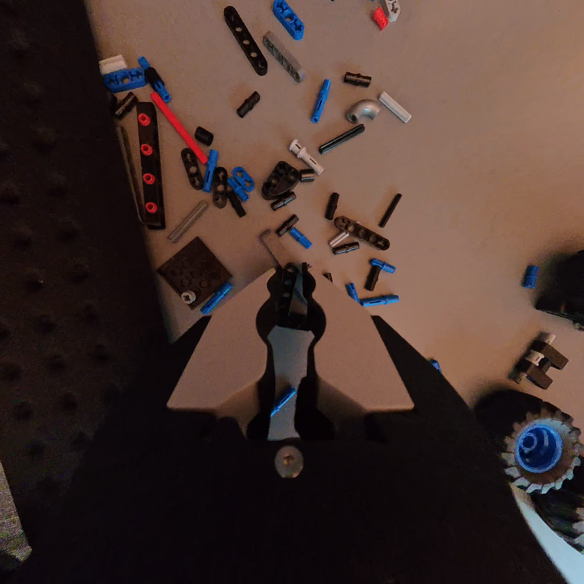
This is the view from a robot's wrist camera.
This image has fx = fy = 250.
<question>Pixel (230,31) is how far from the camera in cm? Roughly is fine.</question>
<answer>About 15 cm.</answer>
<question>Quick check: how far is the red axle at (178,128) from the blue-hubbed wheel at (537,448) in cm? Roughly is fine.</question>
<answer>About 30 cm.</answer>
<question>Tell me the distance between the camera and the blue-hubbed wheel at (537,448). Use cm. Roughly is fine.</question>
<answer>About 16 cm.</answer>
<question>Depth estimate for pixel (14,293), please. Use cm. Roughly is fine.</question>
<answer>About 13 cm.</answer>
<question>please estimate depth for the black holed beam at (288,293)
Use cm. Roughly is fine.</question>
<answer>About 15 cm.</answer>
